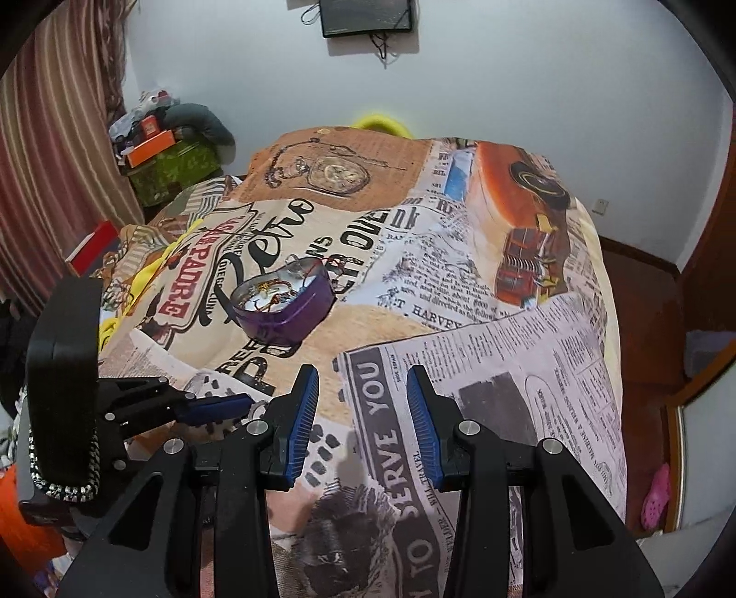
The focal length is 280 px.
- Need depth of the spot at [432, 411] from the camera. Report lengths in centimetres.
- 8.7cm.
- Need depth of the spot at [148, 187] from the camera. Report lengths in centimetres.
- 124.6cm.
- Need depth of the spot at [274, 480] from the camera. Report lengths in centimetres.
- 6.4cm.
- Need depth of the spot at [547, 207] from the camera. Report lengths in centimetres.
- 43.6cm.
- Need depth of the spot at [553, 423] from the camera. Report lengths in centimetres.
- 18.4cm.
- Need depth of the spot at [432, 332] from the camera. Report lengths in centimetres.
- 24.3cm.
